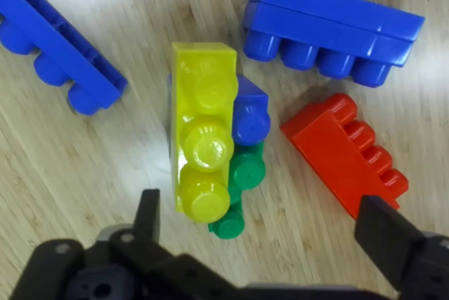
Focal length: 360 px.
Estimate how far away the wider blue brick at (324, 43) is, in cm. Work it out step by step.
Physical size ≈ 3.8 cm
Edge pixels: (318, 69), (330, 21)
Size in the image = √((330 - 318)² + (69 - 21)²) = 49 px
Depth = focal length × physical size / size in the image = 360 × 3.8 / 49 = 27.9 cm
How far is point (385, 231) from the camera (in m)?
0.138
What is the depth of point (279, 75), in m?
0.306
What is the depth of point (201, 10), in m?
0.280
